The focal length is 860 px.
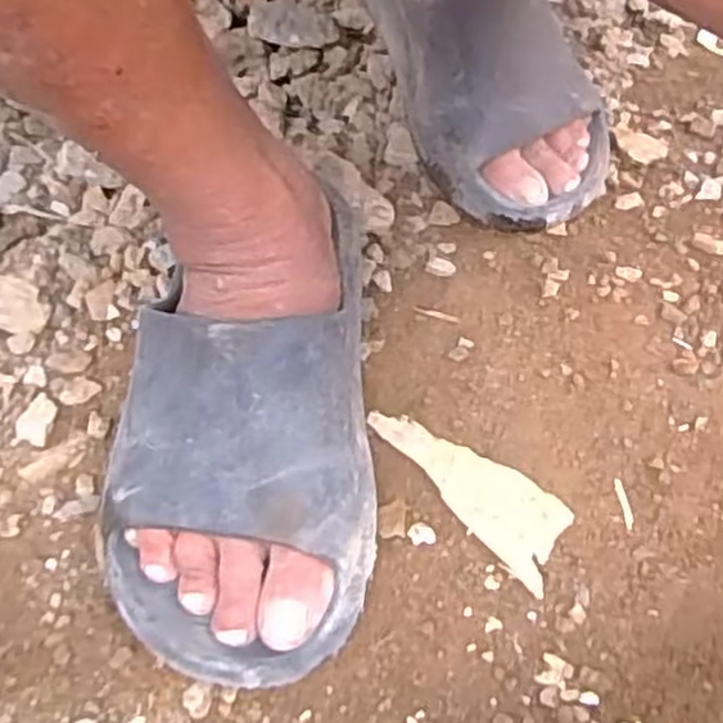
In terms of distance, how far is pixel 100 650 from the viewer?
392 mm

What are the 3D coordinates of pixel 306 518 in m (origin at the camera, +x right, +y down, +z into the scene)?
(-0.020, 0.063, 0.363)

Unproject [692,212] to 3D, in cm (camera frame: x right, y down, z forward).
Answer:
(20.8, -9.4, 50.8)

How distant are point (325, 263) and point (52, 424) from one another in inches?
6.63

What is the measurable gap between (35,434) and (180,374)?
0.115 metres

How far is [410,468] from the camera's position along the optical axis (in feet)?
1.402

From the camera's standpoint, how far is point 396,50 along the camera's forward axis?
53.9cm

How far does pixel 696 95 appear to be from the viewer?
567mm

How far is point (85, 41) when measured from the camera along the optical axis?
266 millimetres

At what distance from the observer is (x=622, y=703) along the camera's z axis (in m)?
0.354

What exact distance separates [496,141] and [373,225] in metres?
0.088

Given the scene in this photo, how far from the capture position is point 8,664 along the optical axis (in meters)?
0.399

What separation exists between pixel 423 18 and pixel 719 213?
0.217 m

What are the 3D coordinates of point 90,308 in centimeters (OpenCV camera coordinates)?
(-14.4, -3.1, 49.6)

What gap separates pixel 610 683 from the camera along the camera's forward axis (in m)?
0.360

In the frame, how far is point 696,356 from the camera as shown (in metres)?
0.445

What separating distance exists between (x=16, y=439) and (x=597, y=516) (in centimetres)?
28.9
